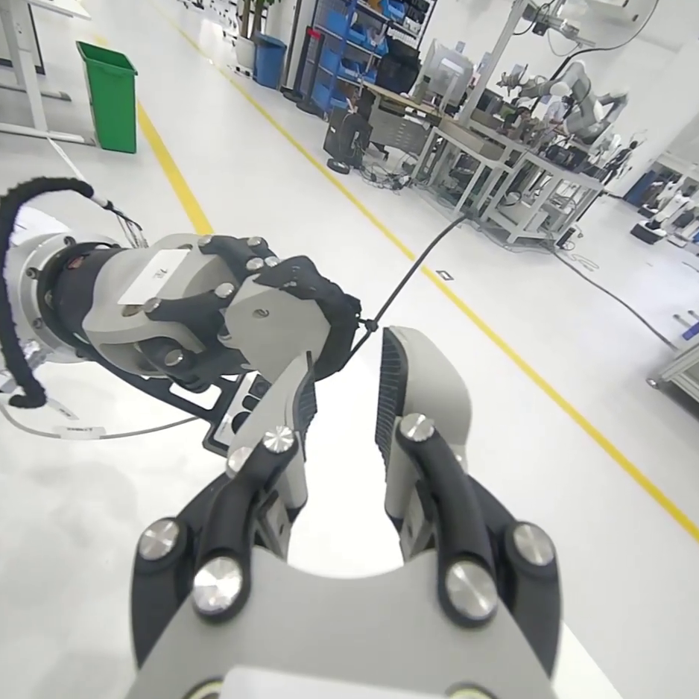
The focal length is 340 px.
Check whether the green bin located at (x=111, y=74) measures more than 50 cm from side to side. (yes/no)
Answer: no
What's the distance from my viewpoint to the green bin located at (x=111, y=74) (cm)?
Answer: 188.3 cm
